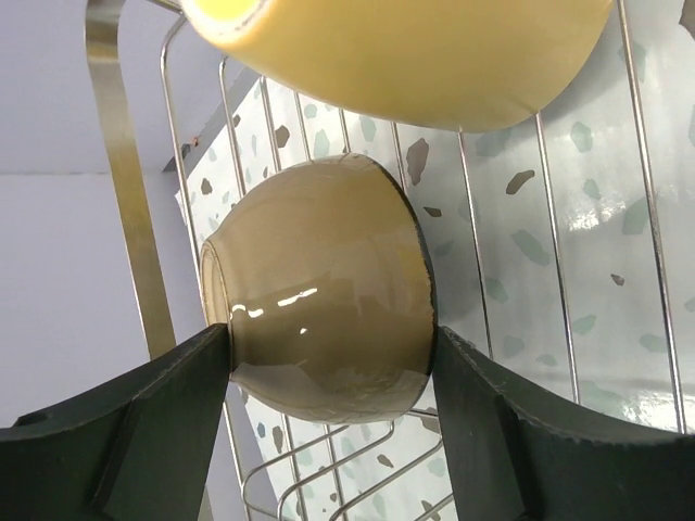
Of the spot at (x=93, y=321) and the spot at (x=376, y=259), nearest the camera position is the spot at (x=376, y=259).
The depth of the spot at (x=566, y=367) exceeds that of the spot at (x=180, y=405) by eight centimetres.
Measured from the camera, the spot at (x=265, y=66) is nine centimetres away.
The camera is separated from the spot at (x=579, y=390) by seventeen centimetres.
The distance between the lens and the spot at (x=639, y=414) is sixteen centimetres.
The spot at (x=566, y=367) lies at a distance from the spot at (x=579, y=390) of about one centimetre.
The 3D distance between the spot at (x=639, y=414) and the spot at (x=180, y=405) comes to sixteen centimetres.
